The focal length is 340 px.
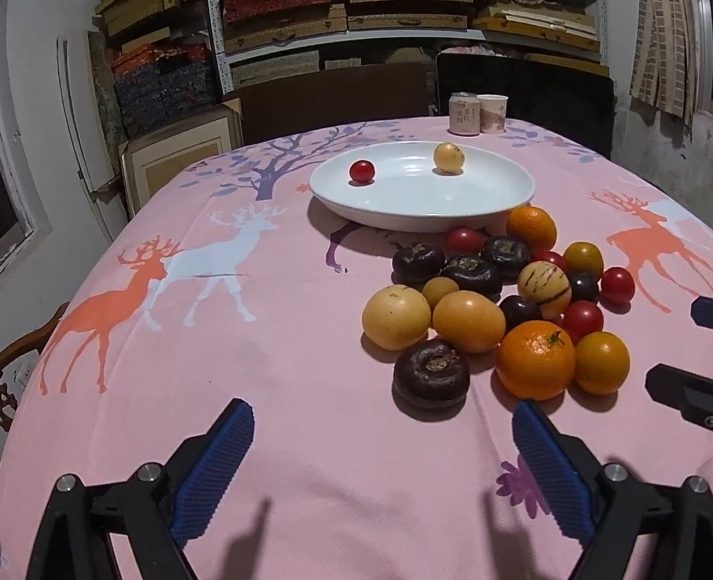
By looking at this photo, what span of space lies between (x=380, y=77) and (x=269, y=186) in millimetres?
1128

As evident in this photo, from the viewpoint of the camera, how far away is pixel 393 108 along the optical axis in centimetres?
133.6

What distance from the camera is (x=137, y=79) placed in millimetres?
1164

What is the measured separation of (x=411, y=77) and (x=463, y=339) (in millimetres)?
1463

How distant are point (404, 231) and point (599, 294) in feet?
0.62

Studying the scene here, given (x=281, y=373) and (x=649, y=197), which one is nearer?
(x=281, y=373)

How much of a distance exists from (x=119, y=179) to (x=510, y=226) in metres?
1.78

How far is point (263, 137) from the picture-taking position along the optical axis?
1.35 metres

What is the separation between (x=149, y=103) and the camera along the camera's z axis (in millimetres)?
1254

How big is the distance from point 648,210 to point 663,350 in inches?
11.38

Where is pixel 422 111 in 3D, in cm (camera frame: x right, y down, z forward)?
(28.1, -81.1, 134.6)

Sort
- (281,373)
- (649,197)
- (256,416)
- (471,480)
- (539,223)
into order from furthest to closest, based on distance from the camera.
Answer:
1. (649,197)
2. (539,223)
3. (281,373)
4. (256,416)
5. (471,480)

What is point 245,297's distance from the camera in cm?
26.9

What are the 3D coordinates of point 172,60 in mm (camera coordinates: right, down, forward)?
(-957, -1172, 1220)

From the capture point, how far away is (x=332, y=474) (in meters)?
0.15

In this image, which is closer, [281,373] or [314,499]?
[314,499]

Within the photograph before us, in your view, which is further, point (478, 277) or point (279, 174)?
point (279, 174)

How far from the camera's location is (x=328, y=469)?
0.487ft

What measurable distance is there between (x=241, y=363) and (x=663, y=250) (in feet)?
1.42

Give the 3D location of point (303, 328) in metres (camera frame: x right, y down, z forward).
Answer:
(-0.037, 0.027, 0.233)

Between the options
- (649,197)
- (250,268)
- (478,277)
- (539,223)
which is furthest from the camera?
(649,197)

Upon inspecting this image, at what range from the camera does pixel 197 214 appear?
42.3cm

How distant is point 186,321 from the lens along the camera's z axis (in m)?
0.25
